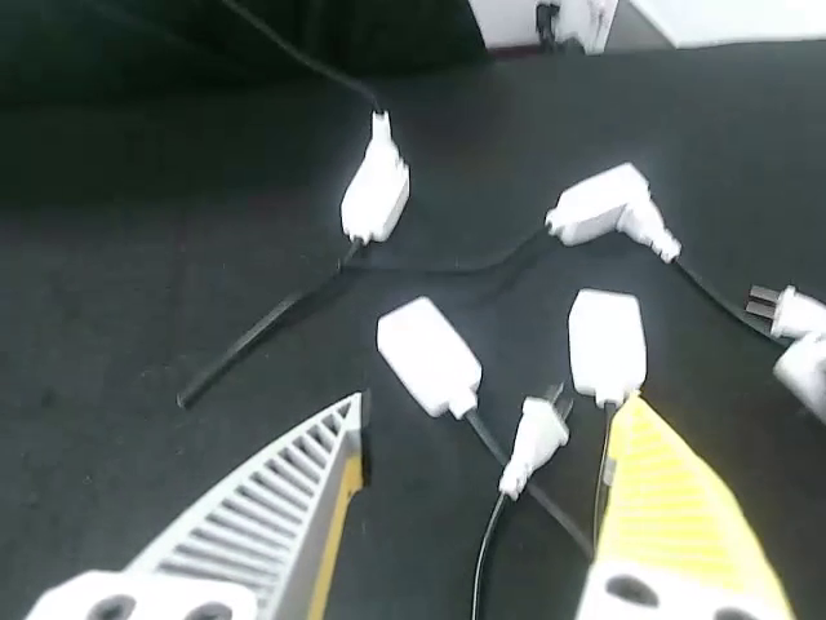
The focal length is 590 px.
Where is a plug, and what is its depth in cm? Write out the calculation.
Position in the image: (374, 200)
Endpoints: (356, 172), (408, 191)
Apparent span = sqrt((408 - 356)**2 + (191 - 172)**2) = 55 px
Physical span ~ 3.3 cm
Depth = focal length * physical span / apparent span = 590 * 3.3 / 55 = 35.4 cm
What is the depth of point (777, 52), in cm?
45.6
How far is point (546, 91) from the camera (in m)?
0.425
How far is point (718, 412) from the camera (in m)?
0.268
